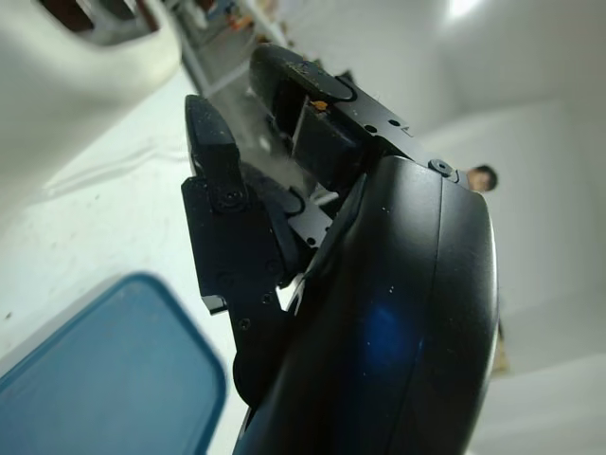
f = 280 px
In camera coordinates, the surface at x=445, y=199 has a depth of 7.2 cm.
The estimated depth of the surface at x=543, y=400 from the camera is 243.3 cm.
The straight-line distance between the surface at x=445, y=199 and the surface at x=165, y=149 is 38.1 cm.
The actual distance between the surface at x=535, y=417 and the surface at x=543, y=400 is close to 16.3 cm.
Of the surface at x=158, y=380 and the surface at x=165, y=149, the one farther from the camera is the surface at x=165, y=149.
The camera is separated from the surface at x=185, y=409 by 25.6 cm.
